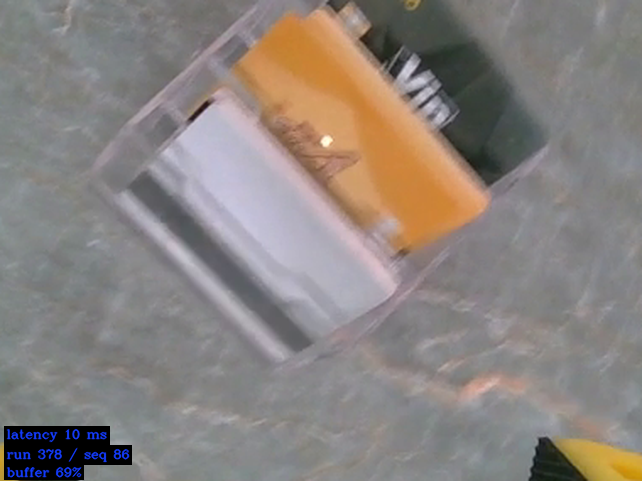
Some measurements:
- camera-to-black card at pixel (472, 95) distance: 22 cm.
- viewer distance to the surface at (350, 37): 21 cm.
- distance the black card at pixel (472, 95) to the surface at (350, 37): 5 cm.
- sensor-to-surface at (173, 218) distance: 23 cm.
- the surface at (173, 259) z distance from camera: 24 cm.
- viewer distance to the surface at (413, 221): 23 cm.
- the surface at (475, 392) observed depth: 29 cm.
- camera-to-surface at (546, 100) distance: 31 cm.
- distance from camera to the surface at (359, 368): 27 cm.
